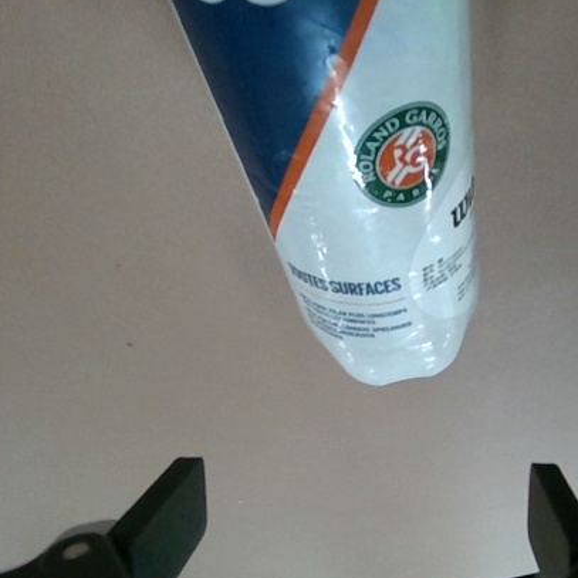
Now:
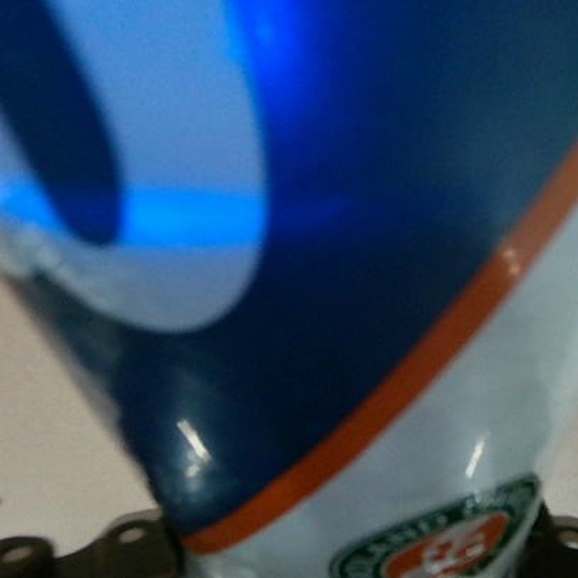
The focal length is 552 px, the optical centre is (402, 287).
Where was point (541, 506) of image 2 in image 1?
on the gripper
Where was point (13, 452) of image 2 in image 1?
[137, 293]
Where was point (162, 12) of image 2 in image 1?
out of view
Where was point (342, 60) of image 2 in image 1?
out of view
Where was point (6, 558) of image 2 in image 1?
on the gripper
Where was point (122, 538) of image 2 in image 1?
on the gripper
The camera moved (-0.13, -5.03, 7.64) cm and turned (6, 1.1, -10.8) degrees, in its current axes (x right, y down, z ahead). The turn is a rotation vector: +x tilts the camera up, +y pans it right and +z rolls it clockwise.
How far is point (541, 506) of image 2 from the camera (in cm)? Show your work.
In image 1: it moves with the camera, so can't triangulate
Depth ≈ 12.7 cm
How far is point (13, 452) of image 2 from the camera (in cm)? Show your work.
In image 1: (137, 293)
Lens distortion: small
Corrected for the turn = (137, 293) rotated by (-6, -1.1, 10.8) degrees = (122, 300)
Disparity in y = 300 − 452 = -152 px
Pixels from centre = 300 − 287 = 13 px
Depth = (focal length × move down − pixels from centre × move ahead) / disparity = (552 × (-5.03) − 13 × 7.64) / (-152) = (-2776.56 − 99.32) / (-152) = -2875.88 / (-152) = 18.9 cm
